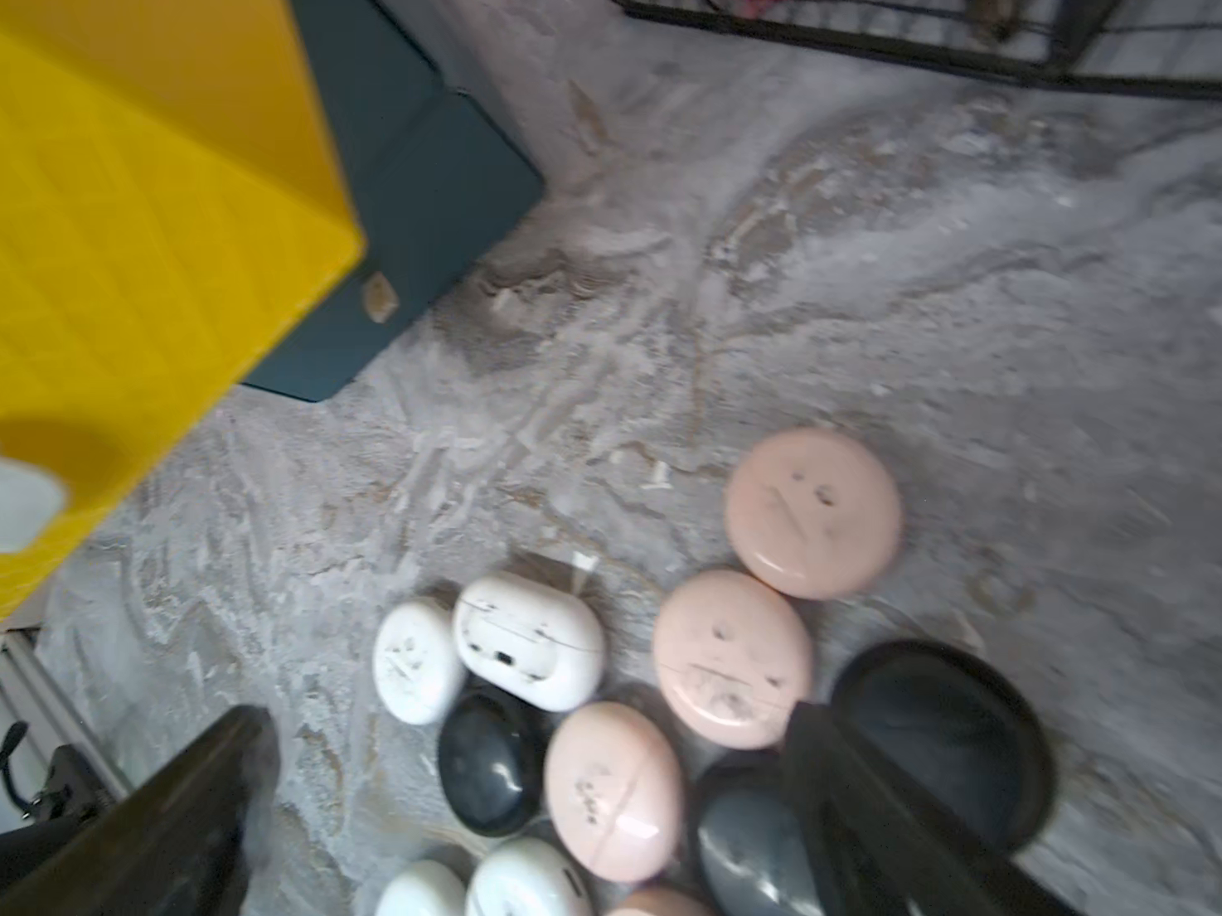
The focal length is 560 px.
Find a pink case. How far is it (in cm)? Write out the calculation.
Position in the image: (729, 642)
Edge pixels: (688, 725), (772, 590)
Size in pixels = √((772 − 688)² + (725 − 590)²) = 159 px
Actual size ≈ 4.9 cm
Distance = focal length × actual size ÷ size in pixels = 560 × 4.9 ÷ 159 = 17.3 cm
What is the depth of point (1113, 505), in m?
0.147
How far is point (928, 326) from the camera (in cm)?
17.9
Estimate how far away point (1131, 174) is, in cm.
15.9
